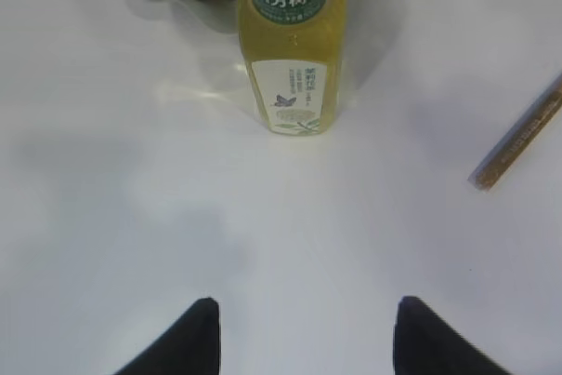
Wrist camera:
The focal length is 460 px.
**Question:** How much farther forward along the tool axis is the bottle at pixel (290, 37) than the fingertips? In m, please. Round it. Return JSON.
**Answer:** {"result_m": 0.16}

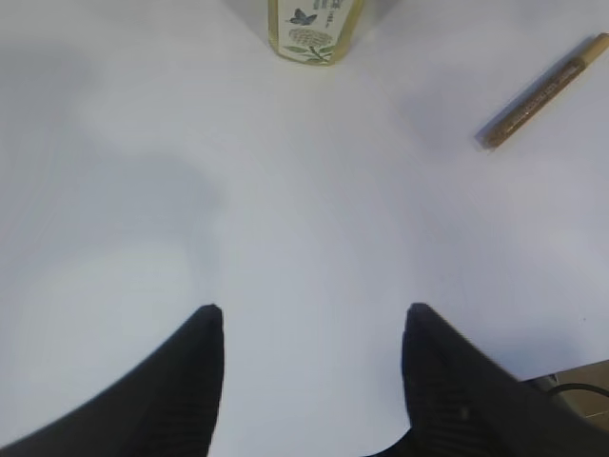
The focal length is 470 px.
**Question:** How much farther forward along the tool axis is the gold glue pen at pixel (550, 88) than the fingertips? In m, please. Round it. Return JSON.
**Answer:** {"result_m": 0.26}

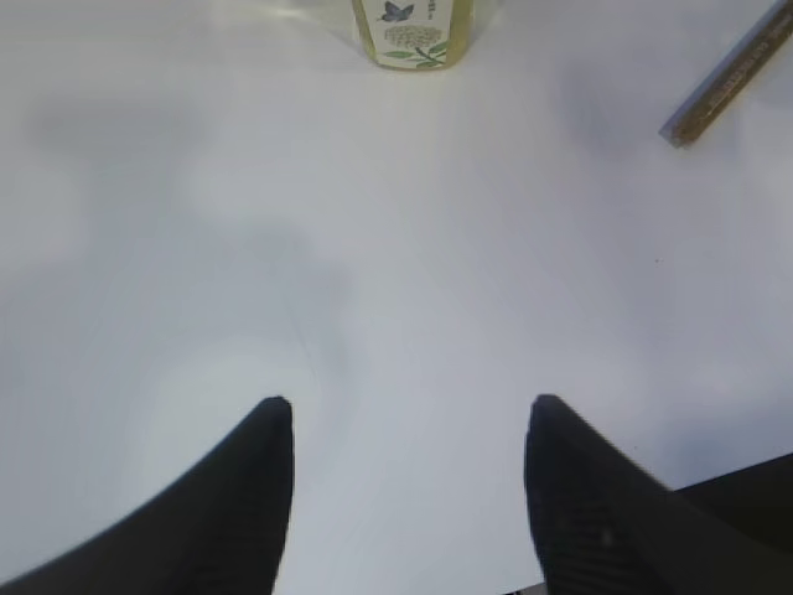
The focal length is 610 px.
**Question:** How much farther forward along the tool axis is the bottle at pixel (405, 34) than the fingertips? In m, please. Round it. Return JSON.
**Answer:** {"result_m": 0.22}

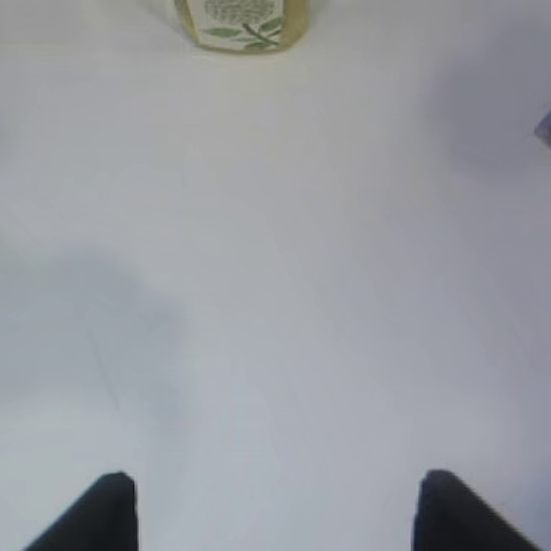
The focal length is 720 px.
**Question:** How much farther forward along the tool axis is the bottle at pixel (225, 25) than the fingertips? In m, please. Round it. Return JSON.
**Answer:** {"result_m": 0.23}

